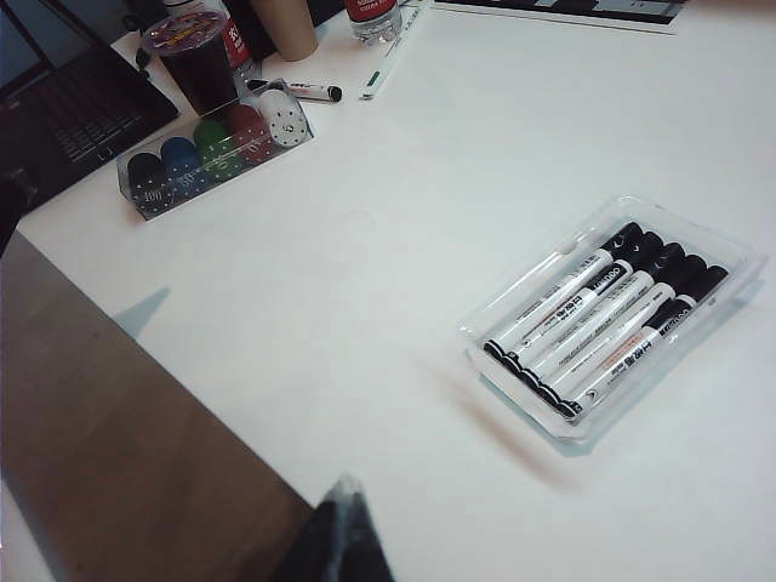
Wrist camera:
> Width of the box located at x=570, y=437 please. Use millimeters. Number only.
113
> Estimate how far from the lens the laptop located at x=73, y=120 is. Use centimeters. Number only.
75.7
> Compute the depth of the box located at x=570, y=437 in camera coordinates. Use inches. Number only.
12.3
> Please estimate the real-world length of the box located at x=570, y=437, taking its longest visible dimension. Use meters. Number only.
0.172
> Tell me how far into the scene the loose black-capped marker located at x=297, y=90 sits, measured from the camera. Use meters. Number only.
0.659
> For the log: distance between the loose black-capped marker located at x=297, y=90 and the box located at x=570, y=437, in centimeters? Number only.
51.9
